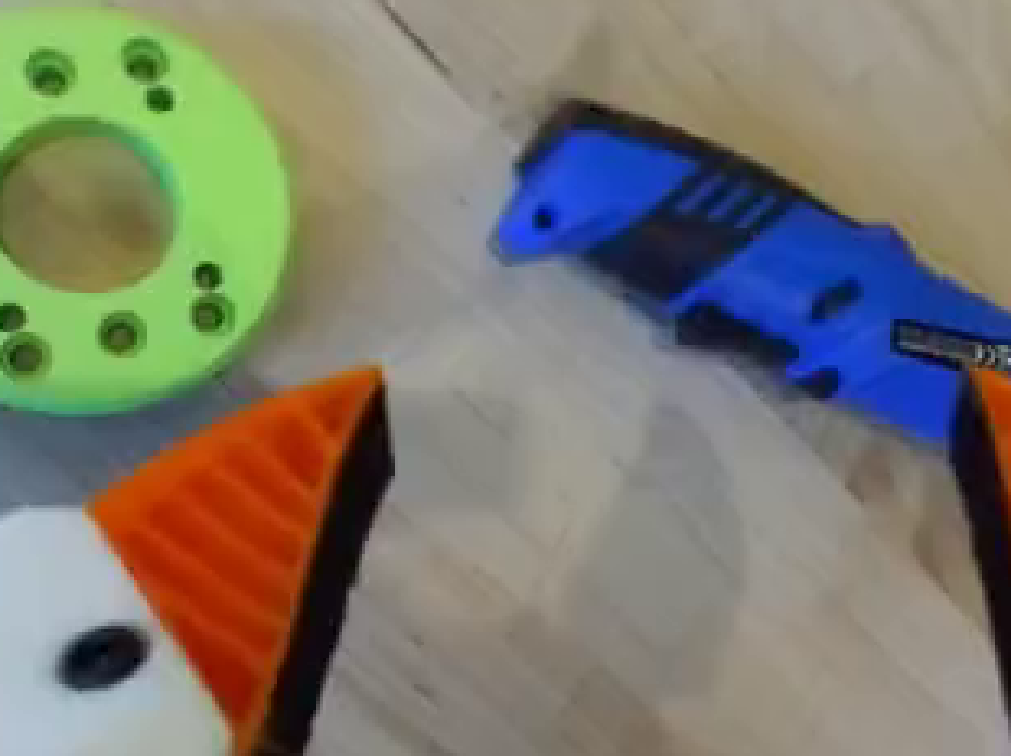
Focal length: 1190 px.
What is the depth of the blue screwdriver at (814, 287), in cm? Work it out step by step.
Real size ~ 4.7 cm
Opposite edges: (773, 374), (848, 218)
Size in pixels = sqrt((848 - 773)**2 + (374 - 218)**2) = 173 px
Depth = focal length * real size / size in pixels = 1190 * 4.7 / 173 = 32.3 cm
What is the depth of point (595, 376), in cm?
33.3
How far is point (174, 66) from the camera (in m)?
0.265
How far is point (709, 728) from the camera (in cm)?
34.4
